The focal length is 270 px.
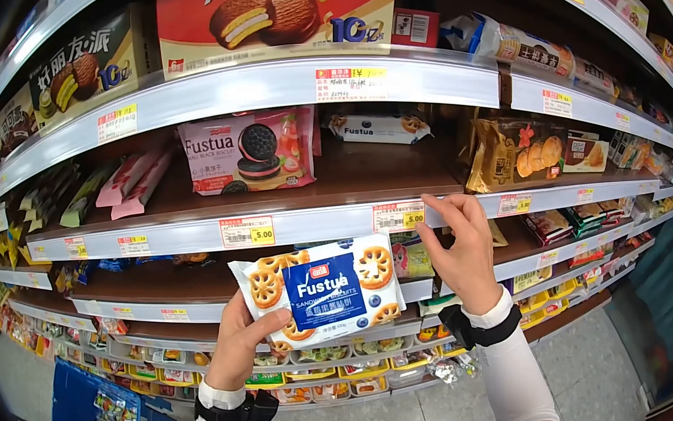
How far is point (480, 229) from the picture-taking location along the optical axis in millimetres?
273

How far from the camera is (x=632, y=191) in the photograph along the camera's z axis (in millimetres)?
380

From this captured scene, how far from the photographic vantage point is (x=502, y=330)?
250 millimetres

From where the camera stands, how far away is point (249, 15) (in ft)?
0.664

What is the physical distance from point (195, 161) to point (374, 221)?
25.1cm

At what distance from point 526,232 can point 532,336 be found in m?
1.274

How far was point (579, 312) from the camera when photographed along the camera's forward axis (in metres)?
1.237

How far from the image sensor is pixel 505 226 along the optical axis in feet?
1.763

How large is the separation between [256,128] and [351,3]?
18.4cm

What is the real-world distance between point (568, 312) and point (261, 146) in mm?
1974

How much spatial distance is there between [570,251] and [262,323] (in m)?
0.723

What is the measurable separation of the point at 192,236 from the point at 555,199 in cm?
57.0

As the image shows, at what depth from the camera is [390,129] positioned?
1.428ft

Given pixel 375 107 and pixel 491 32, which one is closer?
pixel 491 32

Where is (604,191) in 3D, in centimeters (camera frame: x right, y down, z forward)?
(56.8, -4.5, 37.4)

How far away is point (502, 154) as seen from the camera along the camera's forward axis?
1.029ft

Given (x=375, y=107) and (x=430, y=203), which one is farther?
(x=375, y=107)

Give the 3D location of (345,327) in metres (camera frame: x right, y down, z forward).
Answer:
(0.007, 0.127, 0.279)

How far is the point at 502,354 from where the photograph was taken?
9.82 inches

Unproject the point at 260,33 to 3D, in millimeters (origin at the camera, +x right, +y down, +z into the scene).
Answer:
(-80, -169, 218)
